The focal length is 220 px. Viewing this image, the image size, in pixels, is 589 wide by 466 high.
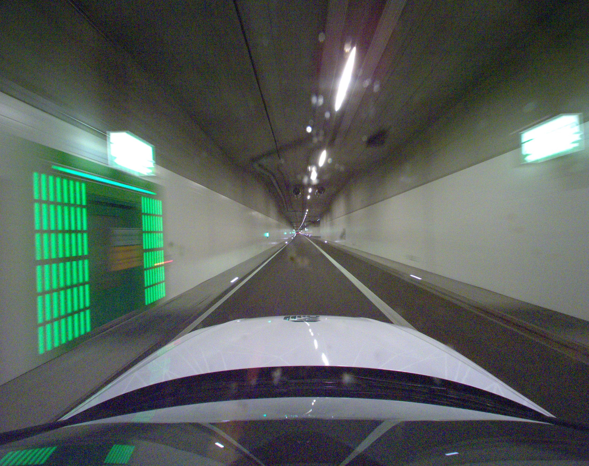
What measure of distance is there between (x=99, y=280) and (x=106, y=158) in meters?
1.92

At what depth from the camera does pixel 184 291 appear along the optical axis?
5.71 m

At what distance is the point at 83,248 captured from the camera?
10.3 ft

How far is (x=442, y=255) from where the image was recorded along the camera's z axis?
272 inches

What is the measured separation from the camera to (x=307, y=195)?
27.4 metres

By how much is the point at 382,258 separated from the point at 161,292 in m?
9.73

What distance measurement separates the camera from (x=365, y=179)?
14.6m

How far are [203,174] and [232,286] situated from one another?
3.73 m

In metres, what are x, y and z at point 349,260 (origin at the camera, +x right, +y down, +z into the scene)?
(2.59, 1.44, 11.31)

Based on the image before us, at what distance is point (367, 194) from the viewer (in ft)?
46.8

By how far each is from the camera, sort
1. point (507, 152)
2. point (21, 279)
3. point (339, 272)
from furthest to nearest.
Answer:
point (339, 272)
point (507, 152)
point (21, 279)

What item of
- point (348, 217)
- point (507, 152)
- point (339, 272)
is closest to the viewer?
point (507, 152)

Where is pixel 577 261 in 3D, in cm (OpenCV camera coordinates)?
(446, 47, 353)

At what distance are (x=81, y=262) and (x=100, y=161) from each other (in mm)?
1602

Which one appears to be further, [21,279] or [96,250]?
[96,250]

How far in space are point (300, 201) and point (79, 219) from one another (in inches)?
1100

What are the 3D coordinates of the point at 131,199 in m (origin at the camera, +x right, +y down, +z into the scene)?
(-3.09, -0.59, 4.07)

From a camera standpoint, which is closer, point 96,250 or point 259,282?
point 96,250

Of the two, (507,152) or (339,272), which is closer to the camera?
(507,152)

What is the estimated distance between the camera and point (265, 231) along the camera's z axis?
1915 centimetres

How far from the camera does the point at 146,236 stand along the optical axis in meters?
4.42

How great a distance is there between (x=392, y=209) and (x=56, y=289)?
10958mm

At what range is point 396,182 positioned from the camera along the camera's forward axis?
995cm
